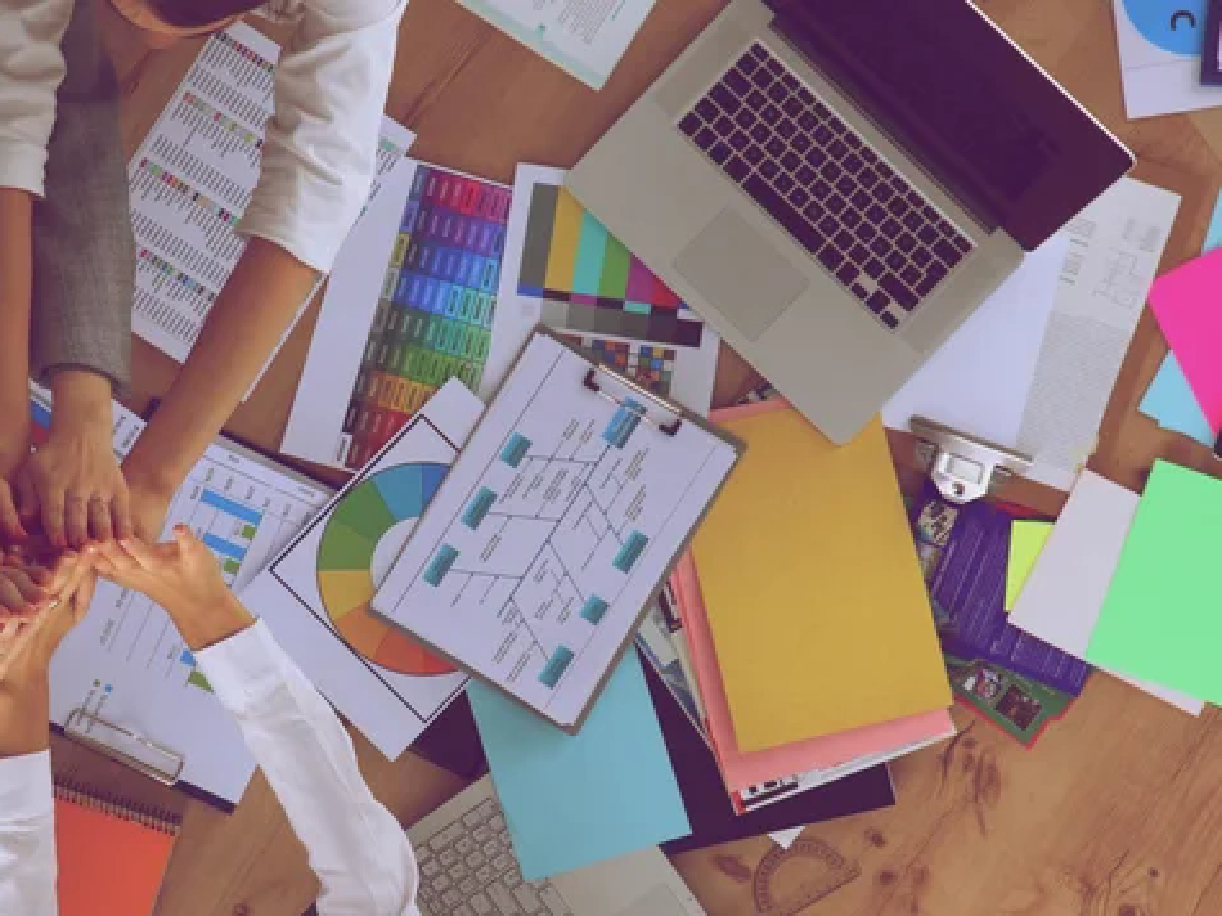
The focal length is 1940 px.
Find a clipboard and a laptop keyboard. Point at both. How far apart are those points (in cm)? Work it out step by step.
Clipboard: pixel (626, 554), depth ≈ 179.9 cm
Laptop keyboard: pixel (824, 186), depth ≈ 179.7 cm
Difference across the image ≈ 38.8 cm
Depth difference = 179.9 - 179.7 = 0.2 cm
Total distance = √(difference across the image² + depth difference²) = √(38.8² + 0.2²) = 38.8 cm
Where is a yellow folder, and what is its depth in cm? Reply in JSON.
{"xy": [814, 585], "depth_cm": 179.9}
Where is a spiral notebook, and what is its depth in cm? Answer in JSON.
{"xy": [109, 870], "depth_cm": 177.8}
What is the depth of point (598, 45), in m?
1.84
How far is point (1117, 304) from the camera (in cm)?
182.4
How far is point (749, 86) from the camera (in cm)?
180.7
